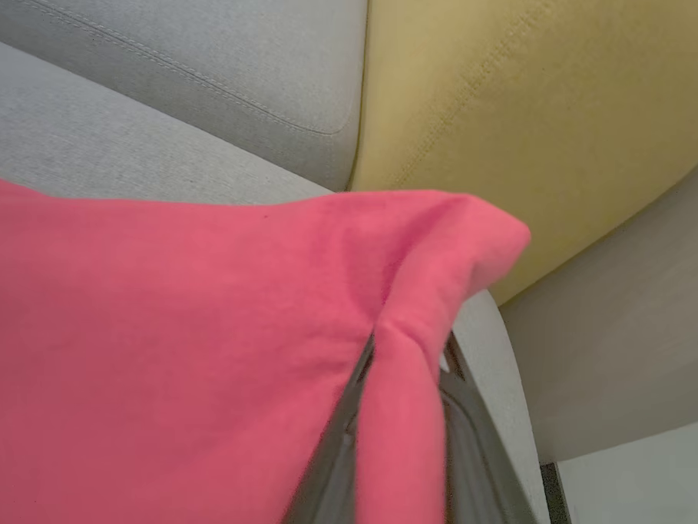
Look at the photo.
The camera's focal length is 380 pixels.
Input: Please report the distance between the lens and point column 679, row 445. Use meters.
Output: 0.404 meters
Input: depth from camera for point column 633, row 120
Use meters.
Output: 0.339 meters
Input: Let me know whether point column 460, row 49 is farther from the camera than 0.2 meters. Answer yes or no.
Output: yes
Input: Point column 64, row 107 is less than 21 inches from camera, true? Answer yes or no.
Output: yes
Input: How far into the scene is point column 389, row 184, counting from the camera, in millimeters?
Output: 458 millimeters
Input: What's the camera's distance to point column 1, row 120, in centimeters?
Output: 23.1 centimeters
